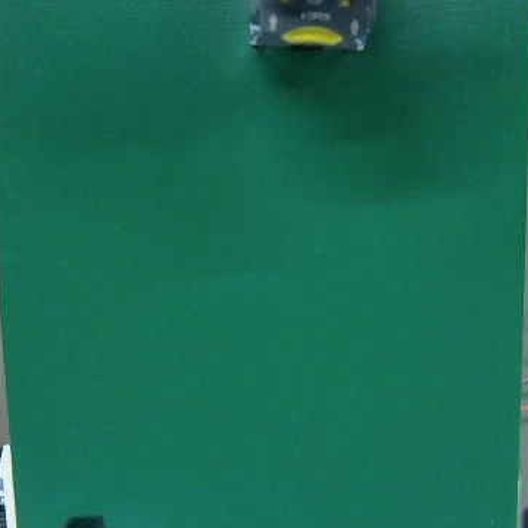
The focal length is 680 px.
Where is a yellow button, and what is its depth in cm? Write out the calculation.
Pixel: (306, 34)
Edge pixels: (283, 35), (342, 37)
Size in pixels = √((342 − 283)² + (37 − 35)²) = 59 px
Actual size ≈ 1.4 cm
Distance from the camera = focal length × actual size / size in pixels = 680 × 1.4 / 59 = 16.1 cm
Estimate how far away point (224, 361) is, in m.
0.191
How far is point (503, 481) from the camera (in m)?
0.198
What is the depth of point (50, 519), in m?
0.196
